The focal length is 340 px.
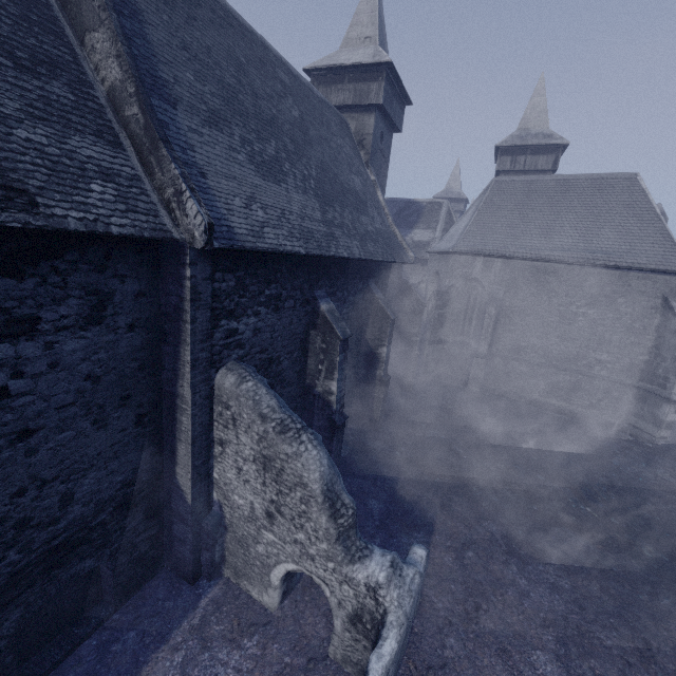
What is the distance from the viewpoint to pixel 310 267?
8.87 meters

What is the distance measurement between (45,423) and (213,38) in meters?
9.08

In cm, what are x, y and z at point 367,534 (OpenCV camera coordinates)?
(76, 513, 880)

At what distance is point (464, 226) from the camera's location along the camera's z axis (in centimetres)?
2019

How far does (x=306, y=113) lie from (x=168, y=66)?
21.7 ft

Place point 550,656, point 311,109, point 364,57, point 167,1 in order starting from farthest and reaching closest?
point 364,57
point 311,109
point 167,1
point 550,656

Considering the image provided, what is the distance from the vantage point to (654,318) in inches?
589

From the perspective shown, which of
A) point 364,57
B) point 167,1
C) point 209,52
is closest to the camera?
point 167,1

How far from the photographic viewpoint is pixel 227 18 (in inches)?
357

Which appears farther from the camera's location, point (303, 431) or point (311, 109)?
point (311, 109)

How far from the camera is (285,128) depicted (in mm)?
9922

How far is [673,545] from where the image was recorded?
952 cm

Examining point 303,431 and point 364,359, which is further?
point 364,359

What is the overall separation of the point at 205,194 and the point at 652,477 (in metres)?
17.5

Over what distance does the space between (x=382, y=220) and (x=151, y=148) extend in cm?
1212

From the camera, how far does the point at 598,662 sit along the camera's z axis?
21.1ft

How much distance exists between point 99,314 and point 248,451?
3351 millimetres

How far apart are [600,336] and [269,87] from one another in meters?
17.4

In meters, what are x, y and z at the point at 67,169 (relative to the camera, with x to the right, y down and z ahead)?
(-3.45, -2.15, 4.30)

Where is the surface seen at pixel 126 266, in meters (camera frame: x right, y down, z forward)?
(-3.24, -1.09, 5.17)

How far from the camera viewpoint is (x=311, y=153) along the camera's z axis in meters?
11.0

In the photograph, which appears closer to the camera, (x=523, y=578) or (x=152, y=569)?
(x=152, y=569)

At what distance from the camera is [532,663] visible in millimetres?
6297
